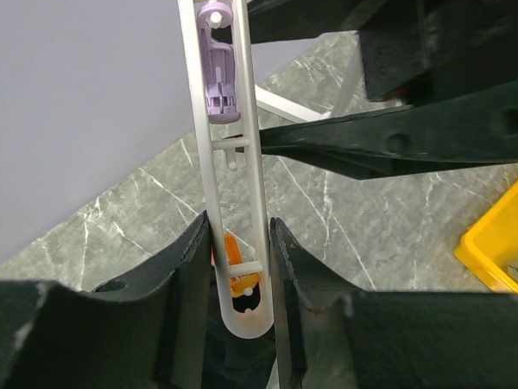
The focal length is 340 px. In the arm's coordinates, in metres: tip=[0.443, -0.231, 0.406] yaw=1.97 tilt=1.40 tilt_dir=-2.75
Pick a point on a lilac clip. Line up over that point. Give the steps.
Lilac clip: at (217, 55)
Spot straight below the gripper: (243, 223)
Gap right in the image ≈ -0.012 m
Gap up in the image ≈ 0.052 m
Image right, in the arm's axes = (cos(yaw), sin(yaw)) = (cos(1.97), sin(1.97)) = (-0.389, 0.921)
Image up, in the arm's axes = (-sin(yaw), cos(yaw)) = (-0.921, -0.389)
Move = gap right × image right + gap up × image up = -0.012 × (-0.389, 0.921) + 0.052 × (-0.921, -0.389) = (-0.043, -0.031) m
Target = tip + move = (0.443, -0.231) + (-0.043, -0.031) = (0.400, -0.262) m
Length of the move = √((-0.043)² + (-0.031)²) = 0.053 m
Already lined up (within 0.02 m)? 0.053 ≥ 0.02, so no
